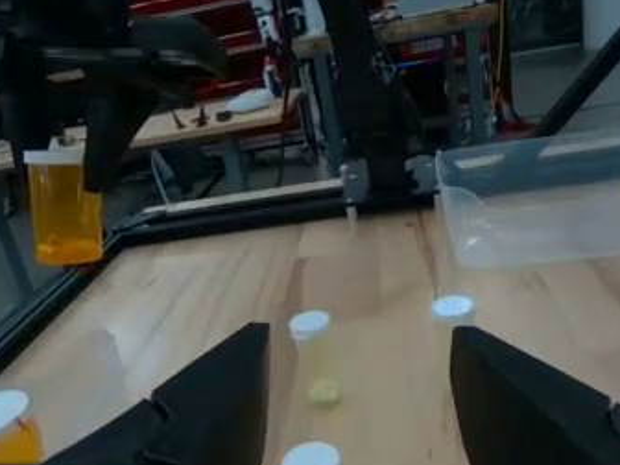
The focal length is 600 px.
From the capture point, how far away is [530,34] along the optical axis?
5057 millimetres

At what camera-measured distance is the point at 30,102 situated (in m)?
0.37

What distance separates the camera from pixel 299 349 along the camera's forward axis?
38.9cm

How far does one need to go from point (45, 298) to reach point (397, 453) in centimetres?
45.1

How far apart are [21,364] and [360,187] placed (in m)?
0.43

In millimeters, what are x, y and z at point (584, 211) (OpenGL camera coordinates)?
(243, 19, -524)

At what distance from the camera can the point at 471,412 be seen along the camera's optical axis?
0.312ft

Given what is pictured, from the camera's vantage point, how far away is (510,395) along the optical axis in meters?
0.08

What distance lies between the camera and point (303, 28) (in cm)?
242.0

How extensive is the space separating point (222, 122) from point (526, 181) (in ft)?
5.59

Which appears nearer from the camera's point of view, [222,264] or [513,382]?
[513,382]

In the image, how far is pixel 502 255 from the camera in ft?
1.80

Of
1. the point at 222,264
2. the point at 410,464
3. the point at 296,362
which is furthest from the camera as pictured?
the point at 222,264

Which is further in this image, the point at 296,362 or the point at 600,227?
the point at 600,227

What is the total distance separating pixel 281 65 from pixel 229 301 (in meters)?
2.03

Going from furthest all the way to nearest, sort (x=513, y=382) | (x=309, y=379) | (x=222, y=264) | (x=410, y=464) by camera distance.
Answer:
(x=222, y=264)
(x=309, y=379)
(x=410, y=464)
(x=513, y=382)

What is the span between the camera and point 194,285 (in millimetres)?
638

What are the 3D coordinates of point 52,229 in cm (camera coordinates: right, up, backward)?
(-15.4, 0.1, -35.9)

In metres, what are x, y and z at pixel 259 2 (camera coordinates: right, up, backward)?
(-0.201, 0.916, -2.419)

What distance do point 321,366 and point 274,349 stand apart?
0.310 feet

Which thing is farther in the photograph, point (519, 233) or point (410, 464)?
point (519, 233)

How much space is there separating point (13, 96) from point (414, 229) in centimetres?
43.7

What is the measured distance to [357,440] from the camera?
36.3 cm
